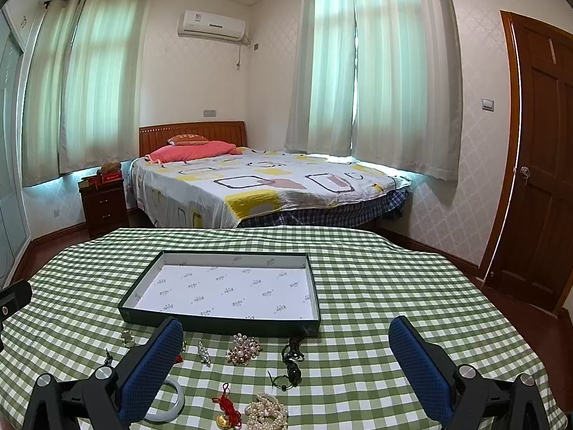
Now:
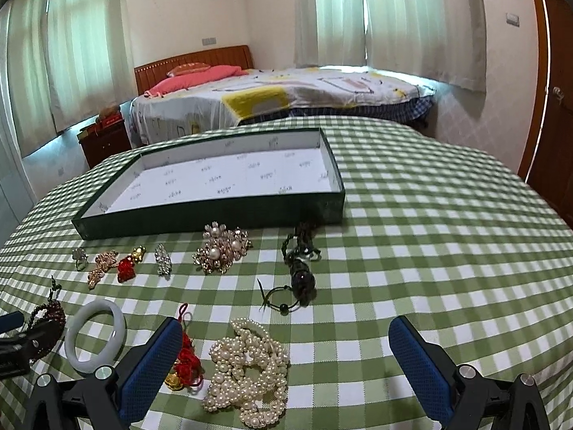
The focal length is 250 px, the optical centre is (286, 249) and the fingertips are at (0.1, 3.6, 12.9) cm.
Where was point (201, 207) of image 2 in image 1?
[229, 322]
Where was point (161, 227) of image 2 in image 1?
[197, 328]
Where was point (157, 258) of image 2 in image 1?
[199, 352]
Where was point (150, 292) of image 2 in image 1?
[197, 373]
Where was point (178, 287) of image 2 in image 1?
[217, 372]
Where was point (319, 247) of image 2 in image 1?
[303, 352]
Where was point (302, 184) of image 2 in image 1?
[292, 304]
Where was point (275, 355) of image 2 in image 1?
[281, 410]
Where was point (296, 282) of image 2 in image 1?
[290, 374]
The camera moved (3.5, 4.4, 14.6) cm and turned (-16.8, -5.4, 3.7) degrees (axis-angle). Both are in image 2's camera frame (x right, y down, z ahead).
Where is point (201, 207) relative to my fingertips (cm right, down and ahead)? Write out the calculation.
Same point in image 1: (229, 322)
Lens distortion: small
Without the rotation = (229, 322) rotated by (16.8, 5.4, -3.7) degrees = (258, 249)
Disparity in x = 258 − 201 = 57 px
Pixels from centre = 258 − 286 = -28 px
Depth = (focal length × move right − pixels from centre × move ahead) / disparity = (250 × 3.5 − (-28) × 14.6) / 57 = (875 − (-408.8)) / 57 = 1283.8 / 57 = 22.5 cm
Right of the camera ≈ -8.0 cm
Down from the camera ≈ -4.0 cm
From the fingertips = (right, down, depth) − fingertips = (-8.0, -4.0, 22.5) − (0.1, 3.6, 12.9) = (-8.1, -7.6, 9.6) cm
Between the fingers? no
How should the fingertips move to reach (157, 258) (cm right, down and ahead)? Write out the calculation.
Same point in image 1: (199, 352)
Lens distortion: significant, but it mostly cancels in the depth
Without the rotation = (199, 352) rotated by (16.8, 5.4, -3.7) degrees = (234, 276)
Disparity in x = 234 − 157 = 77 px
Pixels from centre = 234 − 286 = -52 px
Depth = (focal length × move right − pixels from centre × move ahead) / disparity = (250 × 3.5 − (-52) × 14.6) / 77 = (875 − (-759.2)) / 77 = 1634.2 / 77 = 21.2 cm
Right of the camera ≈ -12.1 cm
Down from the camera ≈ 0.8 cm
From the fingertips = (right, down, depth) − fingertips = (-12.1, 0.8, 21.2) − (0.1, 3.6, 12.9) = (-12.2, -2.8, 8.3) cm
Between the fingers? no
